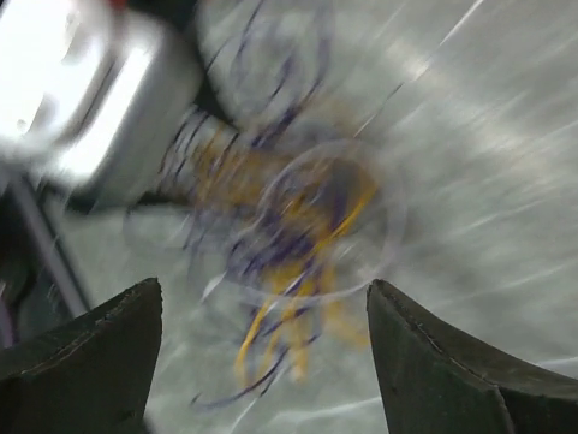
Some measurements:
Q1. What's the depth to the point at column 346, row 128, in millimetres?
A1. Around 293 mm

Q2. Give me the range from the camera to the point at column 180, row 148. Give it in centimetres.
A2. Around 36.8 cm

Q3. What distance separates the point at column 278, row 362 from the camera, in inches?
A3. Around 11.9 in

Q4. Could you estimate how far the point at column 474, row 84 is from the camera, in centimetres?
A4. Around 25.6 cm

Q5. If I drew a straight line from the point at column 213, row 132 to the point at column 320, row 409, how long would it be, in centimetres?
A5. Around 20.6 cm

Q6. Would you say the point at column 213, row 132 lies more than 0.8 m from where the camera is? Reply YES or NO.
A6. NO

